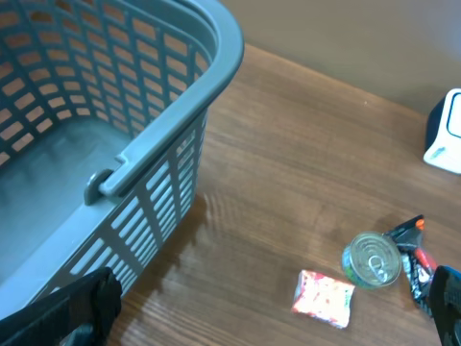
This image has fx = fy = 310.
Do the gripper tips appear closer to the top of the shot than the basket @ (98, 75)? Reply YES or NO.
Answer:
NO.
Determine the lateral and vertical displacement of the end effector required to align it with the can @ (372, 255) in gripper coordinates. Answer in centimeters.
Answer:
Move 13.4cm to the right and 21.7cm down.
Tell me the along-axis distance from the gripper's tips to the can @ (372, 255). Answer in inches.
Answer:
Approximately 10.4in.
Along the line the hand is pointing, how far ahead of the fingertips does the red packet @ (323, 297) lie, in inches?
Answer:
About 8.2in, forward only.
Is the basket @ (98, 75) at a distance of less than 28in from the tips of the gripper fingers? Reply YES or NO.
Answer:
YES
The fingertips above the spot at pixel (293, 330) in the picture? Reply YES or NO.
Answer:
YES.
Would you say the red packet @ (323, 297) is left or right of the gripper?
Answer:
Right.
